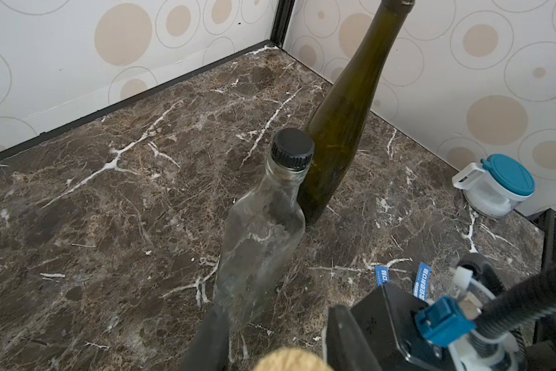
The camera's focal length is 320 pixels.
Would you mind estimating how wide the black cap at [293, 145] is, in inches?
That'd be about 1.1 inches.
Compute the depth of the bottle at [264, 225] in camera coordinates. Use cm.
I'd estimate 25.1 centimeters.
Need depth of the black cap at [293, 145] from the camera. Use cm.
Estimated at 21.0 centimeters.
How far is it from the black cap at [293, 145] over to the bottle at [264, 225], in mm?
Best guess: 74 millimeters.
